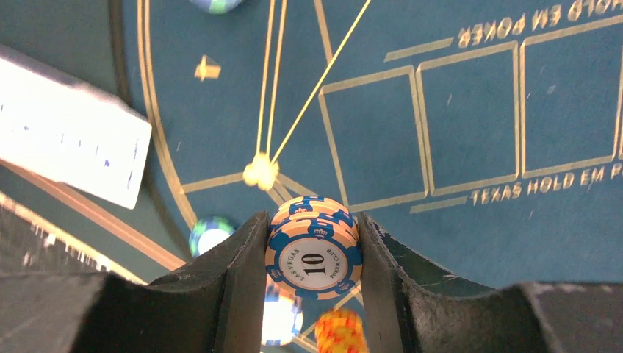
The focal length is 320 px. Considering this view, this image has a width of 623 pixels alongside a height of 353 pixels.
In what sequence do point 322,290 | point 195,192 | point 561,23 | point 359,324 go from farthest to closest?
point 195,192 > point 561,23 > point 322,290 > point 359,324

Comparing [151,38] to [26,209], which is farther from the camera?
[26,209]

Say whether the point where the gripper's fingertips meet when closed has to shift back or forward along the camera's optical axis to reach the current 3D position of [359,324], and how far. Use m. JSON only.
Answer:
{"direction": "back", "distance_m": 0.094}

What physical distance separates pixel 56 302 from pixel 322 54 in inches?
7.56

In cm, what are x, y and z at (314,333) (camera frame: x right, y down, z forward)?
(-0.3, 13.6, 28.4)

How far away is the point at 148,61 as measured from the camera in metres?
0.204

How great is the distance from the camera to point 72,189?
245 millimetres

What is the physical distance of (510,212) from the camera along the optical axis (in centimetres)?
23.3

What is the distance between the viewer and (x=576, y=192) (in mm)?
225

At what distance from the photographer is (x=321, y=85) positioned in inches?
8.09

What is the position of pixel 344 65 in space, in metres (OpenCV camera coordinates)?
(0.017, -0.073, 0.200)

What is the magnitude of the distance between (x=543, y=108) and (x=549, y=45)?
3.8 centimetres

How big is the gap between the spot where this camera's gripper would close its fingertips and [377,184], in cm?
9.6

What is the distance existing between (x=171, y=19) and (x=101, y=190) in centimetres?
12.6

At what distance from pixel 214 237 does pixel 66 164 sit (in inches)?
4.38

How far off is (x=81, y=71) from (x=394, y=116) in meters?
0.211

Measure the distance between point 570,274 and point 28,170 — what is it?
1.413 ft

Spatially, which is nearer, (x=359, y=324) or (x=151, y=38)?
(x=359, y=324)

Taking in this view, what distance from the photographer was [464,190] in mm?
228

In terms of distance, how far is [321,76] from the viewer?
0.668ft

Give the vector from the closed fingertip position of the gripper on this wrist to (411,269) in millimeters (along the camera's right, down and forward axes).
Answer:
(25, -4, -68)

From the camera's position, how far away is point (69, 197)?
0.248 m

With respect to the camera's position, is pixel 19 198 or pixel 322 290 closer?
pixel 322 290

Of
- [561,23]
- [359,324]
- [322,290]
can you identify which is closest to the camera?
[359,324]

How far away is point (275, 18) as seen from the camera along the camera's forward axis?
0.192 metres

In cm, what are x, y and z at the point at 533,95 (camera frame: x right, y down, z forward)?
(13.8, -5.5, 20.2)

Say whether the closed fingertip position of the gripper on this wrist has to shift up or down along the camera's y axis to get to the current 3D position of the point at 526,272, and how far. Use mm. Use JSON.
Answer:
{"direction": "down", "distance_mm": 47}
